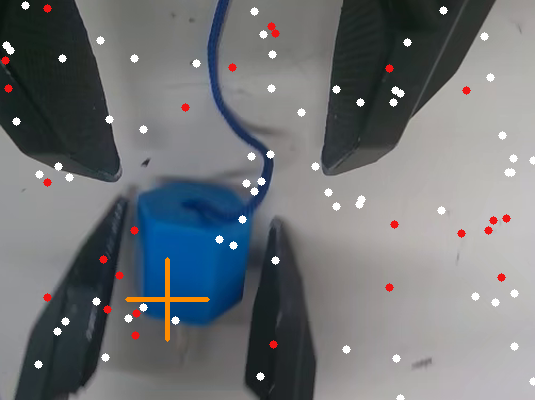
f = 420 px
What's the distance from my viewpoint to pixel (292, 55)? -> Its depth is about 103 millimeters.
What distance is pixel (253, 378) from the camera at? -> 114 millimeters.
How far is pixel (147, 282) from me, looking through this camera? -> It's 111 millimeters away.
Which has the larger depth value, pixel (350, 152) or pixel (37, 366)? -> Probably pixel (37, 366).
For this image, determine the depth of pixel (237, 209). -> Roughly 109 millimeters from the viewpoint.
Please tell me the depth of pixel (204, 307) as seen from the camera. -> The camera is 113 millimeters from pixel (204, 307).
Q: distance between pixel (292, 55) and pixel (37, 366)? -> Looks like 97 millimeters.
